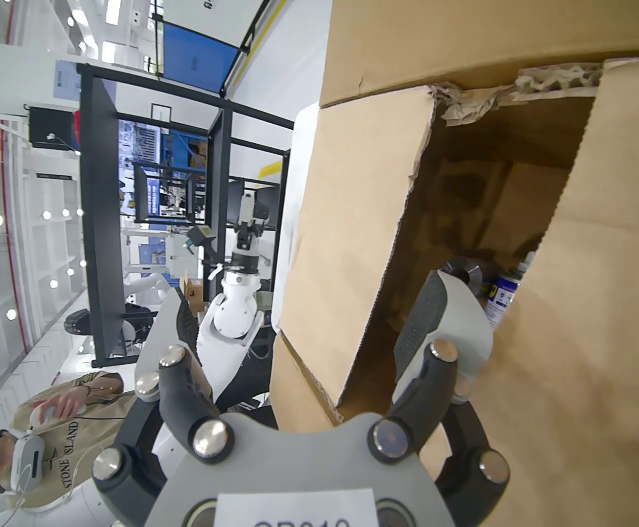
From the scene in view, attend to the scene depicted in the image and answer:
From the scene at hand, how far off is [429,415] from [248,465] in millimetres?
50

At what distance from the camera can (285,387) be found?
0.262 meters

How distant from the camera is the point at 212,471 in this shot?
6.2 centimetres

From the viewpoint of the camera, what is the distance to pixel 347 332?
7.17 inches

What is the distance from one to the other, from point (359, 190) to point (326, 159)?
5.3 centimetres

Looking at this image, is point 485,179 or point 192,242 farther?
point 192,242

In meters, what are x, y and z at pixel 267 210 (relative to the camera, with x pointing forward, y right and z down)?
(0.553, -0.103, -0.116)

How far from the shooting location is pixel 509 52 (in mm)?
79

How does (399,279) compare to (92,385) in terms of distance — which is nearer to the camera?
(399,279)

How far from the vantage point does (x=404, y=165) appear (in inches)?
5.15

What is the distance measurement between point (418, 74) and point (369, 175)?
0.059m

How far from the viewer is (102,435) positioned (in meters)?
0.737

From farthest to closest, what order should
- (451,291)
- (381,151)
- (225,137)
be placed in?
1. (225,137)
2. (381,151)
3. (451,291)

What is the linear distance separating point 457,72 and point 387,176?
58mm

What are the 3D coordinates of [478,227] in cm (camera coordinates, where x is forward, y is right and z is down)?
(23.5, 16.5, -3.5)

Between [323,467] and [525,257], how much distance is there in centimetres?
23.3

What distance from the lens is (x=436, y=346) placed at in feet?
0.233

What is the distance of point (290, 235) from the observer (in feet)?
2.093

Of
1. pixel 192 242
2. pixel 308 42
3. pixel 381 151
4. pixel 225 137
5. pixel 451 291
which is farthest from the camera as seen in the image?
pixel 308 42

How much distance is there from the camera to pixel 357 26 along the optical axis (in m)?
0.150

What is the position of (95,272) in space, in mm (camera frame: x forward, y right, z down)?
(619, -568, 23)
